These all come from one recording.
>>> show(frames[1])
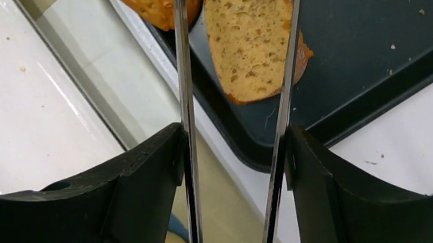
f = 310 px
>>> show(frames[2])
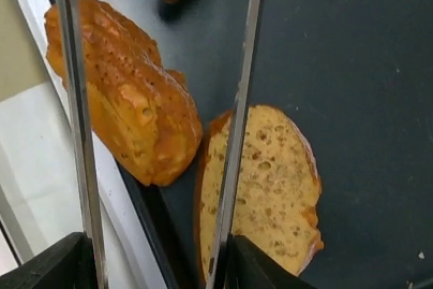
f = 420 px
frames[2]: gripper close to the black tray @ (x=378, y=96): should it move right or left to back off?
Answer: left
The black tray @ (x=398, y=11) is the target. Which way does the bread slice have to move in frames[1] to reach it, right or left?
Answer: right
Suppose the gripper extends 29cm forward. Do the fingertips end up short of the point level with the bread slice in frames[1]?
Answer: nope
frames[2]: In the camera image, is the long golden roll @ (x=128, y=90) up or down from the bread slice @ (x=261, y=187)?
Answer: up
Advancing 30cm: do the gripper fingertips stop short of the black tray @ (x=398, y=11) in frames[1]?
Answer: nope
